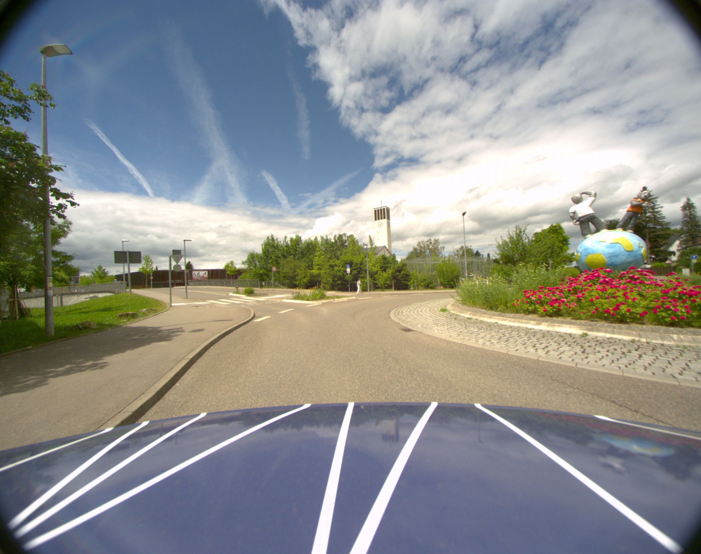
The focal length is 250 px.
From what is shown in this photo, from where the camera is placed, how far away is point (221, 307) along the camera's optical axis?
54.2 feet

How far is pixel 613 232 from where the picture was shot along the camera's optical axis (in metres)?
9.14

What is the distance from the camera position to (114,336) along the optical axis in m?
7.55

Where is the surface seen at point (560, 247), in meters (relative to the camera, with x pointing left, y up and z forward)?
(-26.71, 4.11, 31.53)

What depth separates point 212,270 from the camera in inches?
2979

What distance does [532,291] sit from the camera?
8.69 meters

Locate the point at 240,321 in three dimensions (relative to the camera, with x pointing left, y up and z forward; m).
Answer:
(4.63, -1.74, 10.19)

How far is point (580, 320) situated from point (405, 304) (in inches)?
350

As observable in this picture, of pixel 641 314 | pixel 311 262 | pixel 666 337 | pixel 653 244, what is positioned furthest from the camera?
pixel 653 244

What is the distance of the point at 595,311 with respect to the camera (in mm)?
6212

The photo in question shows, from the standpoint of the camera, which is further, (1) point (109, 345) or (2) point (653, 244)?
(2) point (653, 244)

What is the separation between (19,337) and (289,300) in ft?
41.9

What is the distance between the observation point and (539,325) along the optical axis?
22.2 feet

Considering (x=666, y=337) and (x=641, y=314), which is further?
(x=641, y=314)

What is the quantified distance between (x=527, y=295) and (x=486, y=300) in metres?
1.32

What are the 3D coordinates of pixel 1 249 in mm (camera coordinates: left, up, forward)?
(8937, 783, 6278)

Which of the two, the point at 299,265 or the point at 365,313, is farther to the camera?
the point at 299,265

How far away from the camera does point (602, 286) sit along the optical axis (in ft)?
24.6

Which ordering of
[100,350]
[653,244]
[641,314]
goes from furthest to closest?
1. [653,244]
2. [100,350]
3. [641,314]

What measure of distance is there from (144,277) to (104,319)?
3069 inches

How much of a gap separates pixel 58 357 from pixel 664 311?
1350 cm

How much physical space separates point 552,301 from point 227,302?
20400 mm

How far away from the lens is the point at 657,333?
210 inches
